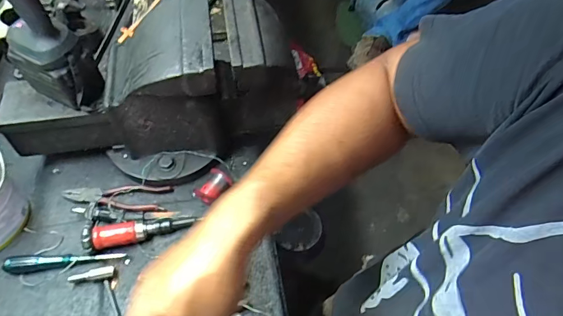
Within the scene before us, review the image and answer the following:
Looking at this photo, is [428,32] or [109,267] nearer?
[428,32]

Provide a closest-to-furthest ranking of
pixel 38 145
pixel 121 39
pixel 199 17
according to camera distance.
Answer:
pixel 199 17 < pixel 38 145 < pixel 121 39

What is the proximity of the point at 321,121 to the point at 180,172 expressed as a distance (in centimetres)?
44.6

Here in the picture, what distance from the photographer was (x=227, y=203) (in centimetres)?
33.0

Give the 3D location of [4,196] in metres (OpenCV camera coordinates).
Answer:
(-0.457, 0.064, 0.652)

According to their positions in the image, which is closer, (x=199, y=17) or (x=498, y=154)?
(x=498, y=154)

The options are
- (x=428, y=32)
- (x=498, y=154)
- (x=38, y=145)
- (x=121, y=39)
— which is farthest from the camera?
(x=121, y=39)

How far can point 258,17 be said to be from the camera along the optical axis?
648mm

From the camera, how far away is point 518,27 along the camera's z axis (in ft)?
0.856

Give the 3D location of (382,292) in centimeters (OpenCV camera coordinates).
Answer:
(9.5, 12.6, 37.0)

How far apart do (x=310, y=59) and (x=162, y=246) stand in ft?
5.468

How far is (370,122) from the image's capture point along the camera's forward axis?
1.194 feet

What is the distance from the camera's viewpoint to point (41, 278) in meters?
0.656

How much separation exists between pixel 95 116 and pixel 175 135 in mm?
136

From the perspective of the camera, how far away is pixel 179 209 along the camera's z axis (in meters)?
0.742

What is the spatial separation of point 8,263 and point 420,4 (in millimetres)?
1603

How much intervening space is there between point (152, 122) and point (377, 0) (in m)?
1.564

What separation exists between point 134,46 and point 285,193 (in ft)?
1.545

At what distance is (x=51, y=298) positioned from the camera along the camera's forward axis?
0.641 m

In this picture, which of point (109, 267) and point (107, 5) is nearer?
point (109, 267)

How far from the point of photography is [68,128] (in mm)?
683

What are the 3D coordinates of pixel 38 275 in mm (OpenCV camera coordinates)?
(-404, 196, 658)

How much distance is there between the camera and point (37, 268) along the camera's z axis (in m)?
0.657
